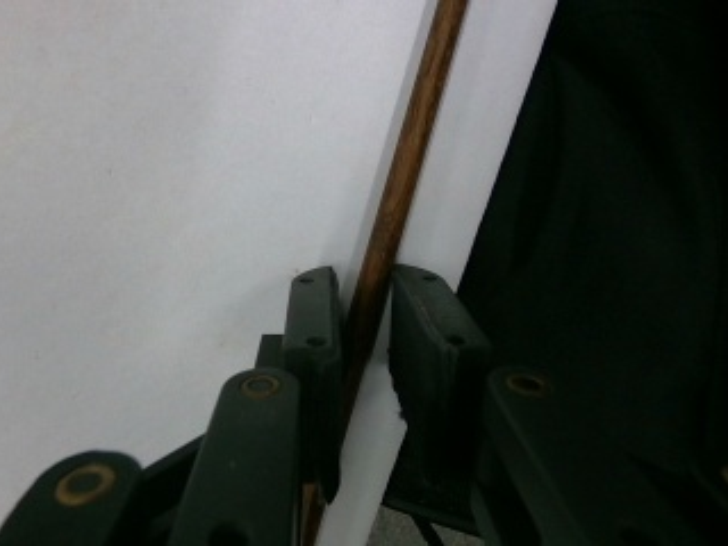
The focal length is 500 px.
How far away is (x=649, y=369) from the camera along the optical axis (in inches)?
6.40

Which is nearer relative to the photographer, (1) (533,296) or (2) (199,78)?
(2) (199,78)

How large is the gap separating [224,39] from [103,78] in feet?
0.086

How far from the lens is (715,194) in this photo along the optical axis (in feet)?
0.481

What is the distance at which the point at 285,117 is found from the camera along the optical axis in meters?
0.102

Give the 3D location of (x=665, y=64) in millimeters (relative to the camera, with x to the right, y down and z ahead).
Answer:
(81, -56, 140)

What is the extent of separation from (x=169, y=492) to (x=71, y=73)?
8.6 cm

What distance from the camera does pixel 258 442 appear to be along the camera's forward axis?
0.055 meters

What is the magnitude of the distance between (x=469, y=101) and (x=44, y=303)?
0.102 meters

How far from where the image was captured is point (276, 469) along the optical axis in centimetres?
5.1

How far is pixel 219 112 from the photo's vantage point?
0.101 meters

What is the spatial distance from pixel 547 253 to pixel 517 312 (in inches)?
0.79

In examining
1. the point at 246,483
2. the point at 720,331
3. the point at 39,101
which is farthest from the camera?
the point at 720,331

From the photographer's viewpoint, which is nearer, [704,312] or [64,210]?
[64,210]

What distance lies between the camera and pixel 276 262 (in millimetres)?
107

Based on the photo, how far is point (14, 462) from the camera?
0.353 ft

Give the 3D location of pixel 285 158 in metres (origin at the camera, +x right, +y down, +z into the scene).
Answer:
(-0.017, -0.024, 0.103)

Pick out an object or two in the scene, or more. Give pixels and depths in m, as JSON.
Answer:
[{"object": "chopstick", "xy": [415, 137], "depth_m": 0.103}]
